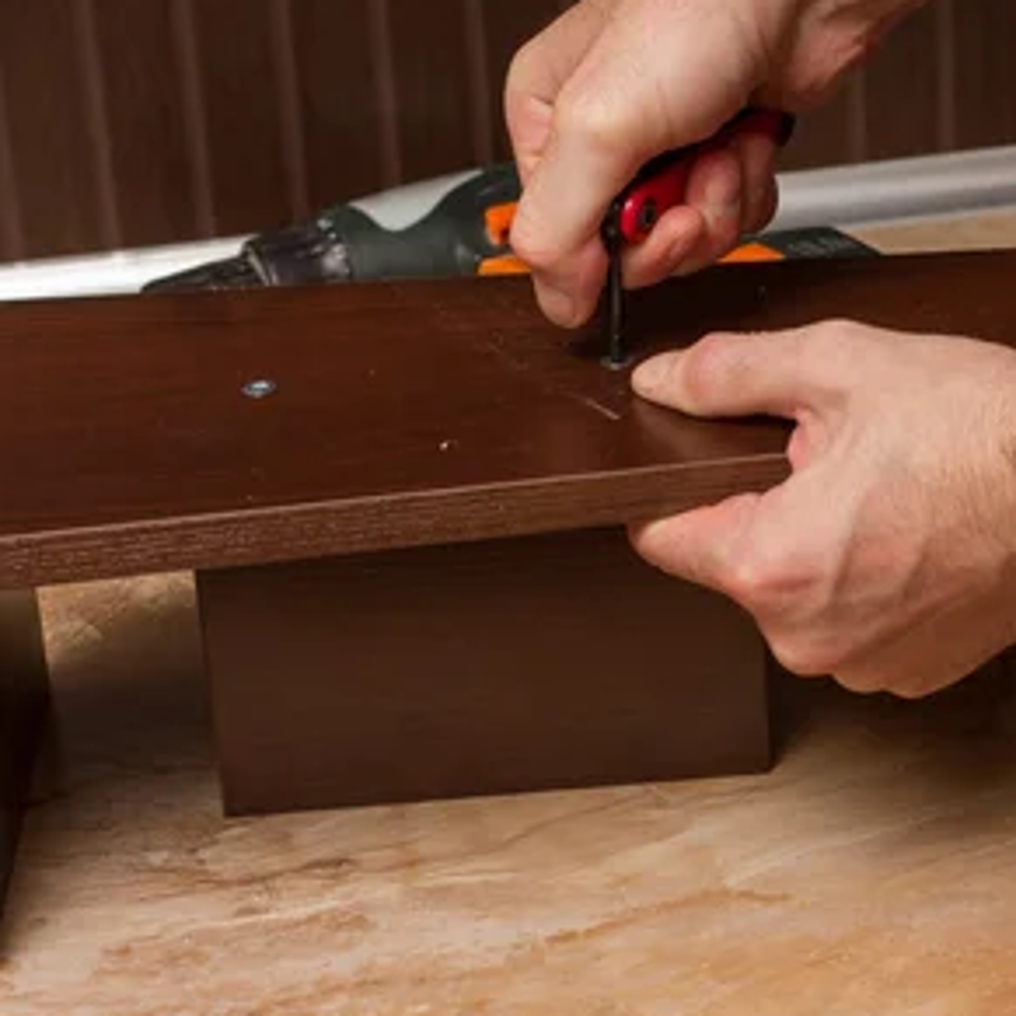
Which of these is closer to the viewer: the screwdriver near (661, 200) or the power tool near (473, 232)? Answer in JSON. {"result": "screwdriver"}
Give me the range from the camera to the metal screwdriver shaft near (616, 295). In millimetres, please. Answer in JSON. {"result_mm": 983}
